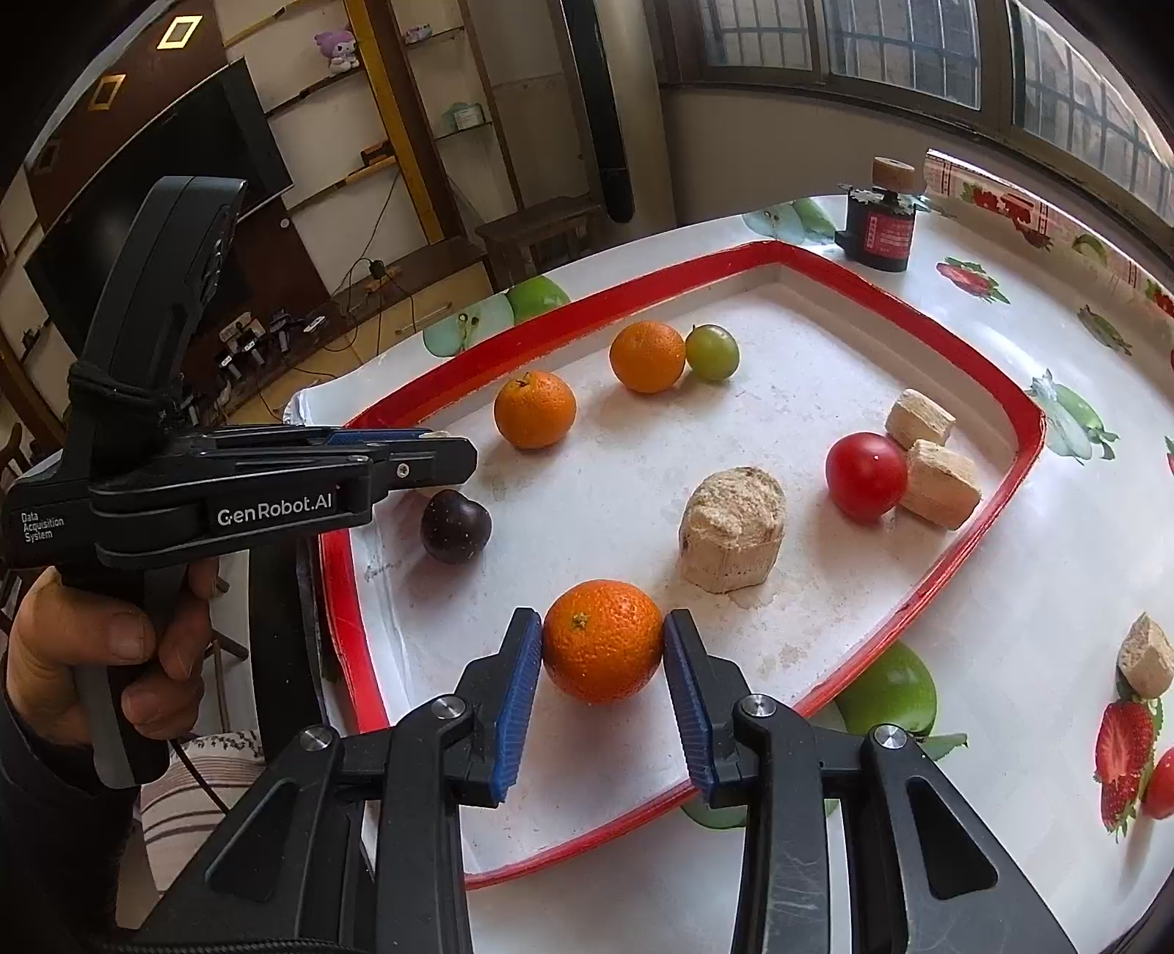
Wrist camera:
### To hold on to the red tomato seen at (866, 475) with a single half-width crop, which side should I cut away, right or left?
left

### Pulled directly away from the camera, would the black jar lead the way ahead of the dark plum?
yes

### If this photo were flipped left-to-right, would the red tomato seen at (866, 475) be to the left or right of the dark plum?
left

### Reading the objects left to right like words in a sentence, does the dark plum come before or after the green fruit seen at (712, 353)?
before

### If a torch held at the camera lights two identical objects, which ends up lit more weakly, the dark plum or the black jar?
the black jar

